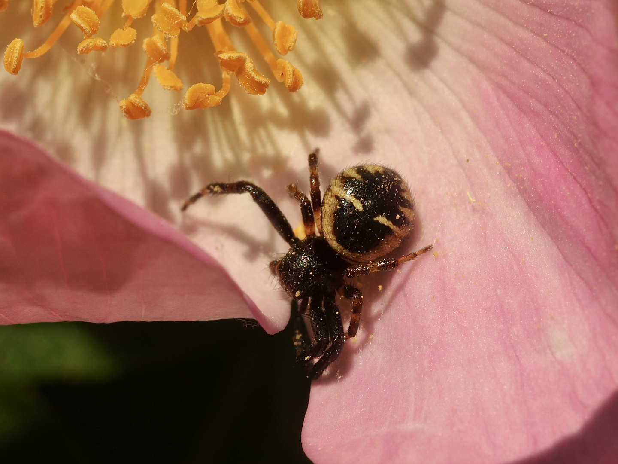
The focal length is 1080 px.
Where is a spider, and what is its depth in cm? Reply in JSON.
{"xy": [335, 246], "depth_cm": 5.9}
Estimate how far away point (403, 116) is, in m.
0.061
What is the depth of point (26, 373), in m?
0.068
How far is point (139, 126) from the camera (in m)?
0.062
